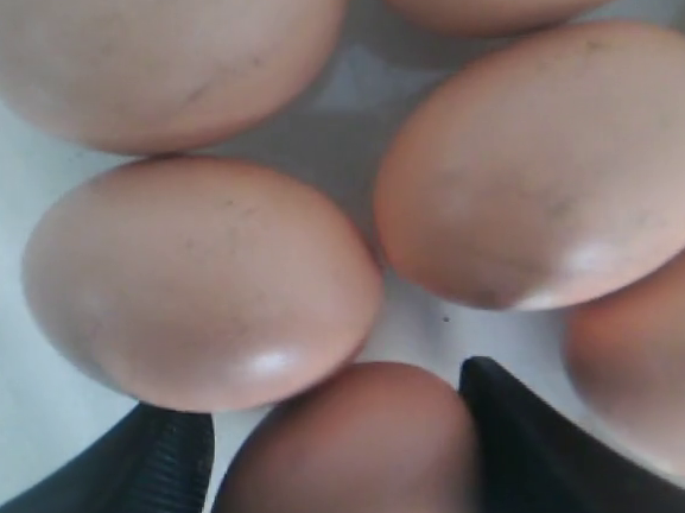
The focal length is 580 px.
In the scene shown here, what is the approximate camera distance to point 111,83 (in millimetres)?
81

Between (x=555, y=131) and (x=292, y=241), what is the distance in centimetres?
4.1

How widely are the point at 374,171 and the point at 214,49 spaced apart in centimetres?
5.5

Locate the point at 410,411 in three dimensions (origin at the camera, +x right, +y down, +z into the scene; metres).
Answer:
(0.011, 0.025, 0.094)

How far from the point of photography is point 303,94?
125 mm

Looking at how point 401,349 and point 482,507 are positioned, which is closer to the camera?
point 482,507

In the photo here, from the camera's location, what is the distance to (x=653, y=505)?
6.9cm

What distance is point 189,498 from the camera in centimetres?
10.5

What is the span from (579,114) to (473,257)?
0.025 m

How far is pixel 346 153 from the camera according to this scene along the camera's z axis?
0.127 m

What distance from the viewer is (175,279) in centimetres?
8.3

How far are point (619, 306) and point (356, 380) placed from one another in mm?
45

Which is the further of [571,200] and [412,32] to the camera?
[412,32]

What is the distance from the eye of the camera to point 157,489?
89 mm

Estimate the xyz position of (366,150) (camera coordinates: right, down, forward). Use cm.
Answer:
(0.5, -2.3, 12.7)

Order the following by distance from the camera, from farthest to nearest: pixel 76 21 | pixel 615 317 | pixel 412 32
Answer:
1. pixel 412 32
2. pixel 615 317
3. pixel 76 21

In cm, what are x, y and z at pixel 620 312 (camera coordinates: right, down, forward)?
(4.6, 0.9, 9.9)

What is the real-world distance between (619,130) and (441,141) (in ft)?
0.080

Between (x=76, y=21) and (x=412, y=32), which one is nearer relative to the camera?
(x=76, y=21)

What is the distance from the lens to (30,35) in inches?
3.17

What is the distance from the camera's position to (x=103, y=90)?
82mm

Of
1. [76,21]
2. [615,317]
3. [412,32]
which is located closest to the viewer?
[76,21]
